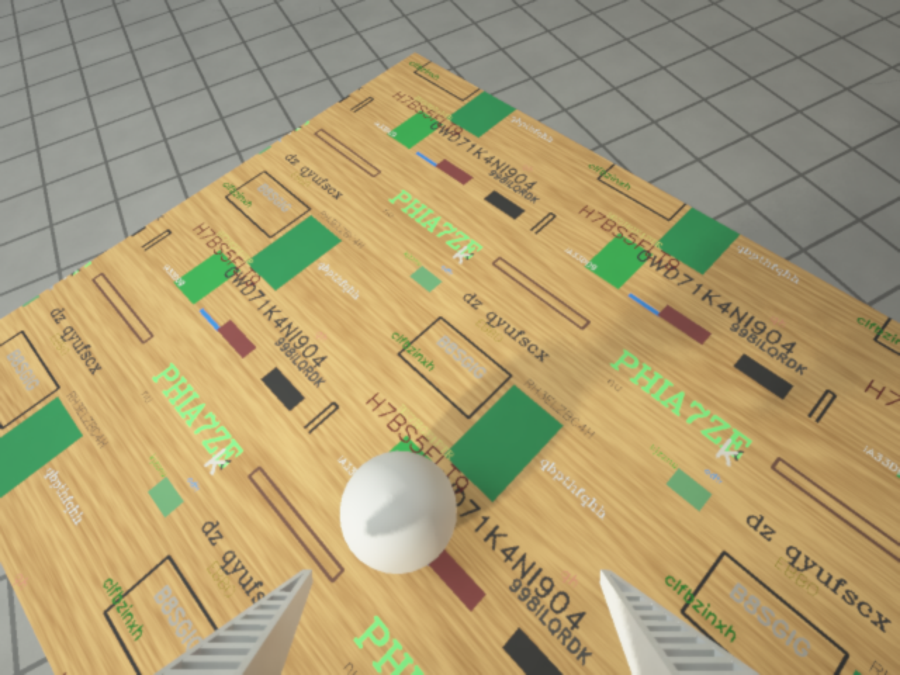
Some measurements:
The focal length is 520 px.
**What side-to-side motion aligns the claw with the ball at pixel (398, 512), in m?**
left by 0.020

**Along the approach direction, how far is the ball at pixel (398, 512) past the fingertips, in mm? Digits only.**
17

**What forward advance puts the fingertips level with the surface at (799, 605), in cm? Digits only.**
3.0

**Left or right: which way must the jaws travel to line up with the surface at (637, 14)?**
right

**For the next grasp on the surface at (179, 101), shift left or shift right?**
left

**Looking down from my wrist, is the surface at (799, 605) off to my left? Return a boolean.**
false

